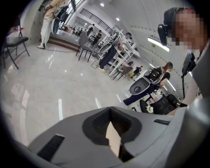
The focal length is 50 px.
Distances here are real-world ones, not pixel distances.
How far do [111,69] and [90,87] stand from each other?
6.816 feet

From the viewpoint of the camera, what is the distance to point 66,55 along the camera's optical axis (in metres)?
1.032

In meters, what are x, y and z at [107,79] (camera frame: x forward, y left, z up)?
(1.565, 0.014, 0.087)

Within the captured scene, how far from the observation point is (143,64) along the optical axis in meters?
3.986

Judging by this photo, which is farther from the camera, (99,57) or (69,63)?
(99,57)

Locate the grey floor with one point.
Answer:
[49, 85]

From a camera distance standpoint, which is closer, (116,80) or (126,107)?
(126,107)

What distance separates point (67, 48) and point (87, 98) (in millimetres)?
2013

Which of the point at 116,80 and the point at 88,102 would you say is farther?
the point at 116,80

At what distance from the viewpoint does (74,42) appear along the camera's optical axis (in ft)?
5.219

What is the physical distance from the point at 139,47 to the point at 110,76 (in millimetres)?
3819

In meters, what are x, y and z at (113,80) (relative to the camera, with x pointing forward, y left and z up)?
(1.818, -0.203, 0.077)

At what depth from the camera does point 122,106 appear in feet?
3.496

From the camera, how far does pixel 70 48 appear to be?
4.500 feet

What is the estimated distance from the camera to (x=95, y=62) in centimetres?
189.2

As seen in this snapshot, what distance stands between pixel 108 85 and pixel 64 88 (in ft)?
3.341

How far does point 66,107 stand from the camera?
439 mm

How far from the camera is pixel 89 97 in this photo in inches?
29.49
